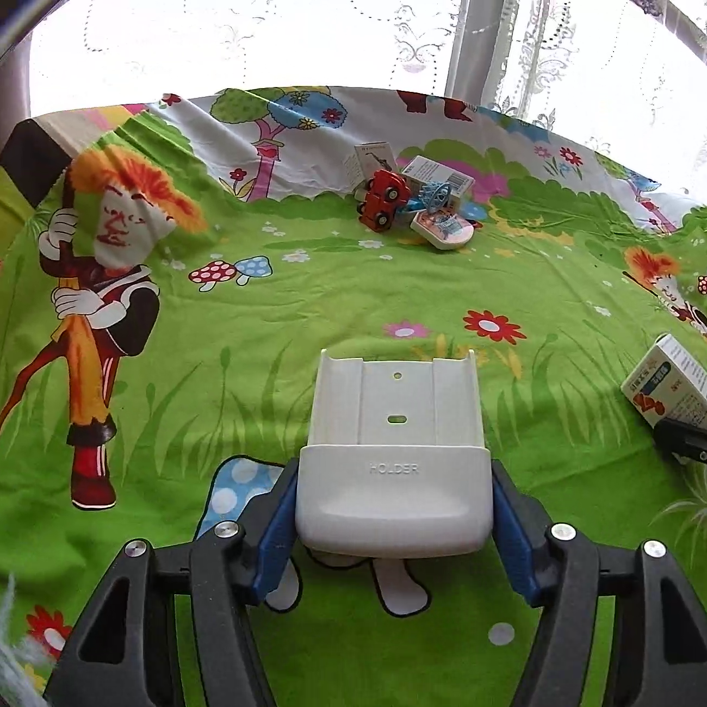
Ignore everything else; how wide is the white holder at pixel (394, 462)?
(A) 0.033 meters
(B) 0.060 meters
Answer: (B)
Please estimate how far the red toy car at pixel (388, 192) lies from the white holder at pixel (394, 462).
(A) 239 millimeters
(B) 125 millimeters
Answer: (A)
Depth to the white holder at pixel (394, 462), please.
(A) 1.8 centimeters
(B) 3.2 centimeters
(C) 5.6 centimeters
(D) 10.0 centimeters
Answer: (D)
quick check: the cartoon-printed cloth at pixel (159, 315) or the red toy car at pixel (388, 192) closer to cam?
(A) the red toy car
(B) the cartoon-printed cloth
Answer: (B)
